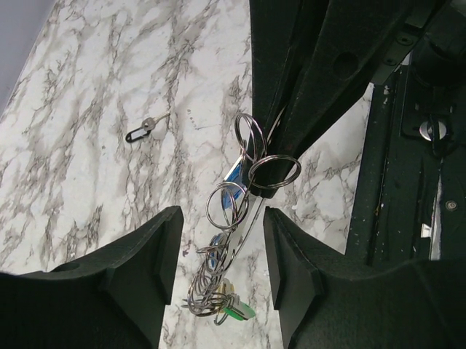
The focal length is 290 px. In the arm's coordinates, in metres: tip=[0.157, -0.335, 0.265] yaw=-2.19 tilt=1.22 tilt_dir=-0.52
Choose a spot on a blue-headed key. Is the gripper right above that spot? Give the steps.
Blue-headed key: at (234, 174)
Where the gripper would land: (222, 214)
Offset right in the picture ~ 0.009 m
Offset up in the picture ~ 0.019 m
Picture right, in the arm's axes = (cos(yaw), sin(yaw)) = (cos(-2.19), sin(-2.19)) = (-0.580, -0.814)
Picture up, in the arm's axes = (-sin(yaw), cos(yaw)) = (0.814, -0.580)
Move = offset right * picture right + offset up * picture up = 0.009 * (-0.580, -0.814) + 0.019 * (0.814, -0.580) = (0.010, -0.018) m
Target = tip + move = (0.157, -0.335) + (0.010, -0.018) = (0.167, -0.353) m
Distance to move = sqrt(0.010**2 + (-0.018)**2) = 0.021 m
Lined up (within 0.02 m)? 0.021 >= 0.02, so no
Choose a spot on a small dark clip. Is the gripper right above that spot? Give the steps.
Small dark clip: at (146, 129)
Where the gripper would land: (222, 214)
Offset right in the picture ~ -0.210 m
Offset up in the picture ~ 0.207 m
Picture right, in the arm's axes = (cos(yaw), sin(yaw)) = (cos(-2.19), sin(-2.19)) = (-0.580, -0.814)
Picture up, in the arm's axes = (-sin(yaw), cos(yaw)) = (0.814, -0.580)
Move = offset right * picture right + offset up * picture up = -0.210 * (-0.580, -0.814) + 0.207 * (0.814, -0.580) = (0.290, 0.051) m
Target = tip + move = (0.157, -0.335) + (0.290, 0.051) = (0.447, -0.284) m
Distance to move = sqrt(0.290**2 + 0.051**2) = 0.294 m
Lined up (within 0.02 m)? 0.294 >= 0.02, so no
